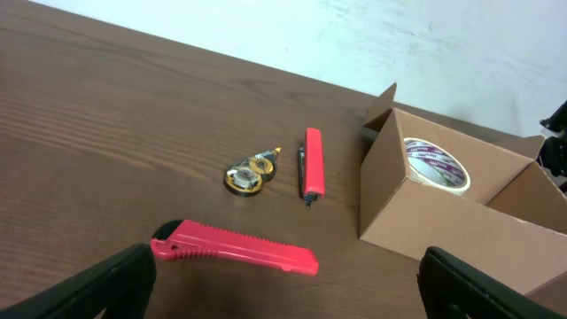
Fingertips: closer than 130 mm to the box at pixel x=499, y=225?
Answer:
No.
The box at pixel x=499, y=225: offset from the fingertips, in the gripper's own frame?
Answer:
Right by 186 mm / down by 87 mm / forward by 127 mm.
